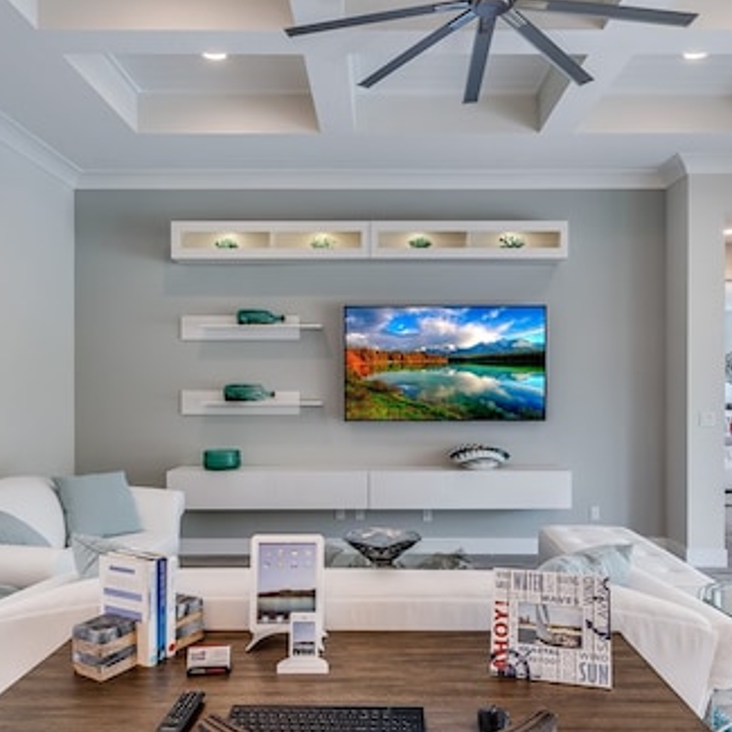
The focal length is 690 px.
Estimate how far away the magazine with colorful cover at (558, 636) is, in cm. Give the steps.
Endpoints: (490, 629), (611, 629)
Physical size ≈ 24.9 cm
Apparent size = 611 - 490 = 121 px
Distance = focal length * physical size / apparent size = 690 * 24.9 / 121 = 142.0 cm
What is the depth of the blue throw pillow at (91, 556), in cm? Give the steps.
Endpoints: (87, 534), (87, 578)
Physical size ≈ 15.4 cm
Apparent size = 578 - 534 = 44 px
Distance = focal length * physical size / apparent size = 690 * 15.4 / 44 = 241.5 cm
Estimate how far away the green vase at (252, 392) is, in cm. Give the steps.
Endpoints: (222, 393), (275, 393)
Physical size ≈ 39.2 cm
Apparent size = 275 - 222 = 53 px
Distance = focal length * physical size / apparent size = 690 * 39.2 / 53 = 510.3 cm
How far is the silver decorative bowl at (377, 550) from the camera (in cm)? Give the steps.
Endpoints: (343, 539), (421, 539)
Physical size ≈ 21.8 cm
Apparent size = 421 - 343 = 78 px
Distance = focal length * physical size / apparent size = 690 * 21.8 / 78 = 192.8 cm
